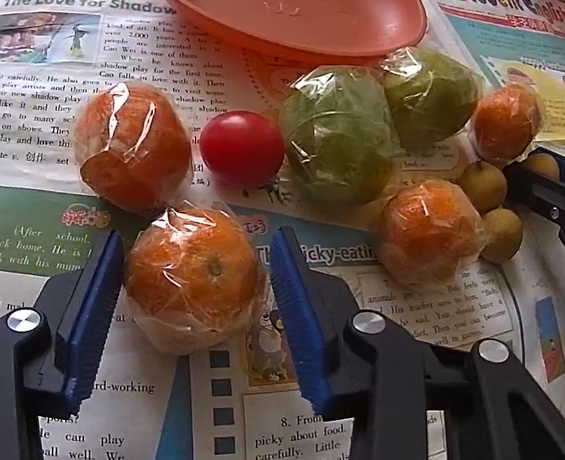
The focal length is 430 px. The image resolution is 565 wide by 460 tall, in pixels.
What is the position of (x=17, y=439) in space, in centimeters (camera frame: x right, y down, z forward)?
(-3.6, 3.3, 5.0)

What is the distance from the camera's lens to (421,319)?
0.530 feet

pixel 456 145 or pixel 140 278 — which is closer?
pixel 140 278

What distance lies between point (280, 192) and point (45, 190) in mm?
87

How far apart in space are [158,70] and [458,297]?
0.162 m

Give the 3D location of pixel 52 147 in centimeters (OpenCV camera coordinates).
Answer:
(-8.5, -2.8, 14.2)

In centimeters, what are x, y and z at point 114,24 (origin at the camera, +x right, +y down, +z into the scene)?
(-7.8, -9.6, 17.6)

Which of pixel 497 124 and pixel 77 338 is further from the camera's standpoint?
pixel 497 124

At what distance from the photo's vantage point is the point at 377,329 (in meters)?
0.086

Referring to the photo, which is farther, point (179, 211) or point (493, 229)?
point (493, 229)

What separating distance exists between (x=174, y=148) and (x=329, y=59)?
3.42 inches

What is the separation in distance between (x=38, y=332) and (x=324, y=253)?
108mm

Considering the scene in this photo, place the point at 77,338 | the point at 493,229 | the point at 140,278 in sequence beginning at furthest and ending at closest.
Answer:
the point at 493,229 > the point at 140,278 > the point at 77,338

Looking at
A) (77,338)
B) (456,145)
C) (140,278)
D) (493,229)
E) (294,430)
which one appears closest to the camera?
(77,338)

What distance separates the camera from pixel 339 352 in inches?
3.28

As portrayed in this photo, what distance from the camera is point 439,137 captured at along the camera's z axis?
18.5 cm

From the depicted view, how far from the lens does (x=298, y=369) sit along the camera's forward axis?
0.091 meters

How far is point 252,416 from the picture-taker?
0.419 feet

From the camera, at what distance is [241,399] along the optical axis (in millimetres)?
129

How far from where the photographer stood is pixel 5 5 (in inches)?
6.34

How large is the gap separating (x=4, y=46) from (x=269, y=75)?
0.126 m

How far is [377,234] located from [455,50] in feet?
0.541

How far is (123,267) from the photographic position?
112 millimetres
